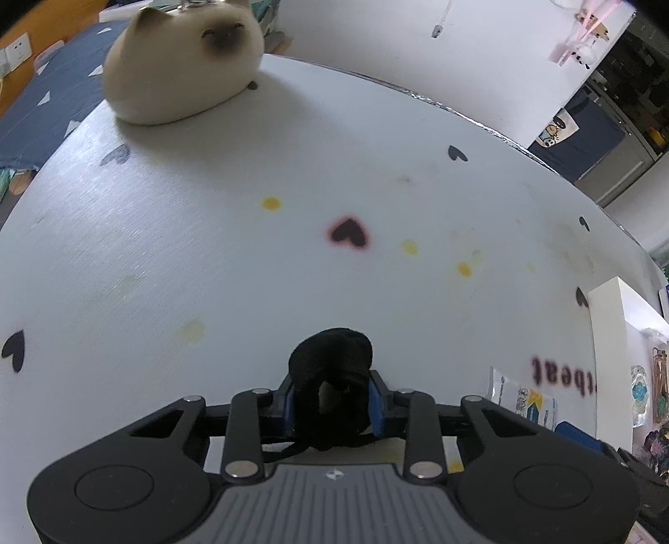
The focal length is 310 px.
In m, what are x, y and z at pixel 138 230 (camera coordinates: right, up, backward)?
(-0.136, 0.052, -0.183)

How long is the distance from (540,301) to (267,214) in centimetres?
25.8

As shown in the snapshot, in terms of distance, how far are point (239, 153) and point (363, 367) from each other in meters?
0.202

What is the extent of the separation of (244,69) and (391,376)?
12.05 inches

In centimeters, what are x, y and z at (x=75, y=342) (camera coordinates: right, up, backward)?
(-16.2, -2.3, -14.5)

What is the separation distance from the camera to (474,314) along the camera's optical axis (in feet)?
0.741

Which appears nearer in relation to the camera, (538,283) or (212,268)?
(212,268)

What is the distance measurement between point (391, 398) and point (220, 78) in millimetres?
291

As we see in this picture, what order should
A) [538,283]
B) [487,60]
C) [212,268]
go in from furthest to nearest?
1. [487,60]
2. [538,283]
3. [212,268]

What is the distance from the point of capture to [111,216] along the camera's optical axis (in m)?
0.181

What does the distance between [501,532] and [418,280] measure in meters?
0.197

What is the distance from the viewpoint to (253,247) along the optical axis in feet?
0.656

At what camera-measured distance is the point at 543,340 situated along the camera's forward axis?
9.36 inches

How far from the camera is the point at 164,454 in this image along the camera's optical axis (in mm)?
60

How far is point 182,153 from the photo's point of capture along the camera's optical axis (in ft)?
0.709

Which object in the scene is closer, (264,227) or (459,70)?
(264,227)

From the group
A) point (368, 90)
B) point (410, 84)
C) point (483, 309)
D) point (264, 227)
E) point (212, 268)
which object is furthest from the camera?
point (410, 84)

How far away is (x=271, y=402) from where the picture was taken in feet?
0.341

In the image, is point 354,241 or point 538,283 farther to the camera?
point 538,283

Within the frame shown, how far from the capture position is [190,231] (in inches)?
7.60

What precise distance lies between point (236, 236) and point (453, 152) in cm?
26.4

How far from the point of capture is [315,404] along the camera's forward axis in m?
0.131

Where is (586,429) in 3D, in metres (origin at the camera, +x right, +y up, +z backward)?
(0.251, -0.123, -0.216)
